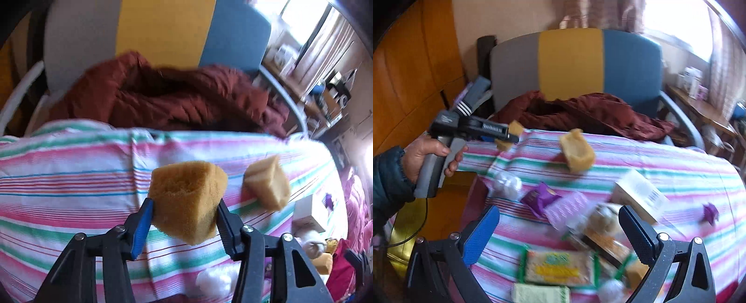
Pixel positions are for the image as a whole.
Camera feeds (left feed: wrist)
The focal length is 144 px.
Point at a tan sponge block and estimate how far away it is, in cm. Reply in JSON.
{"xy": [189, 191], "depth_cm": 10.0}
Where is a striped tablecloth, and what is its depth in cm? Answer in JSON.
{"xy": [69, 175], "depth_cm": 14.6}
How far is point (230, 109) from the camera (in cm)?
29.3
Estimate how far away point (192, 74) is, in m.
0.27
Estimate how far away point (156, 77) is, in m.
0.27
